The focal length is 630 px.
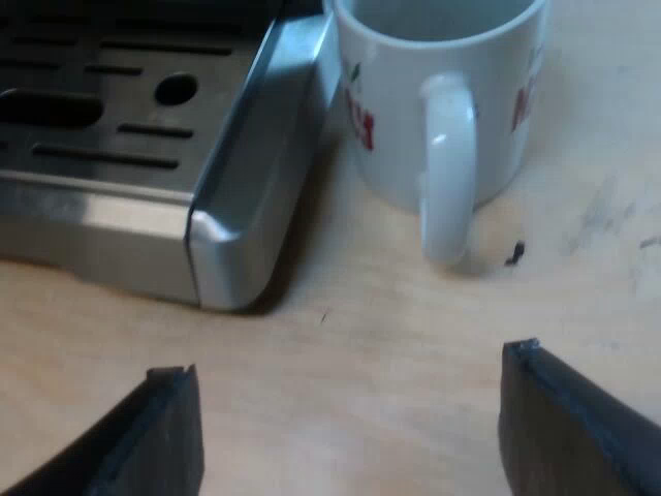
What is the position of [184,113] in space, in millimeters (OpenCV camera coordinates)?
(-65, -61, 265)

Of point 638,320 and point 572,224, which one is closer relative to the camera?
point 638,320

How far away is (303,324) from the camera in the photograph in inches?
10.62

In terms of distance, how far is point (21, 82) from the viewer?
0.948ft

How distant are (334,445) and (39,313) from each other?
149 mm

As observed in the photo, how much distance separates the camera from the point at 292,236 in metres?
0.295

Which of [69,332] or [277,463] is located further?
[69,332]

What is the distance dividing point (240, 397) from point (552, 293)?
135 mm

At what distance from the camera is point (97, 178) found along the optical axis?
0.820ft

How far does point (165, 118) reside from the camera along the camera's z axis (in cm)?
26.5

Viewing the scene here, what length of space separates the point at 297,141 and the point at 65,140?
96 mm

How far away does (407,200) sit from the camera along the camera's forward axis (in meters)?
0.289

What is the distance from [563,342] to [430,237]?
0.070 meters

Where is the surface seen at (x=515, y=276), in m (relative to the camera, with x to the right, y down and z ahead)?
(0.075, 0.007, 0.270)

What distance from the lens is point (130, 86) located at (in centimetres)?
27.8

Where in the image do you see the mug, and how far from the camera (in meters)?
(445, 94), 0.217 meters

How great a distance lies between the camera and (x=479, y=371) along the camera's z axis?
25.0cm

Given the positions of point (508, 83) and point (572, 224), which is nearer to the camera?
point (508, 83)
